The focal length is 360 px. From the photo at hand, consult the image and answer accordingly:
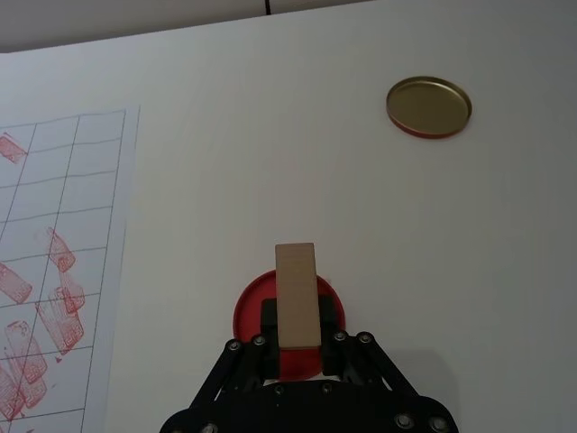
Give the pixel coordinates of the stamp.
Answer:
[297, 294]

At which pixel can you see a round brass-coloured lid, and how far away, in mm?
[430,107], 292 mm

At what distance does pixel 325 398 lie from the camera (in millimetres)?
116

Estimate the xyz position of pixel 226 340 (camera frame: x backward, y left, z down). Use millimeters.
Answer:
(-214, 37, 75)

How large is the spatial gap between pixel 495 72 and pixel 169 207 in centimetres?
30.3

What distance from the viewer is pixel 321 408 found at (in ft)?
0.36

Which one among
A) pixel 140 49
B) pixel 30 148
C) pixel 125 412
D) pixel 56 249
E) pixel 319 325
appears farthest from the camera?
pixel 140 49

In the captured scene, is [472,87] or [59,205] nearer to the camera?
[59,205]

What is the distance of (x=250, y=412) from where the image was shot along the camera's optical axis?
0.11m

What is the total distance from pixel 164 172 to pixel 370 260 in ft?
0.55

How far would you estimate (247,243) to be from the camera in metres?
0.24

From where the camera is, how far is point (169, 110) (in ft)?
1.00

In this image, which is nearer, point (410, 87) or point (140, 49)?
point (410, 87)

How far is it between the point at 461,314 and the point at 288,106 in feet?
0.68

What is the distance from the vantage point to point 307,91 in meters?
0.31

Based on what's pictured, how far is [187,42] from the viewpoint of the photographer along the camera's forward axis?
34.5 cm

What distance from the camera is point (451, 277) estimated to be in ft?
0.74

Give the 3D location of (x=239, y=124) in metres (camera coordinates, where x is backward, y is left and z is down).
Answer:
(-0.296, 0.040, -0.077)

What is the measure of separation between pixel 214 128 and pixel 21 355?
204mm
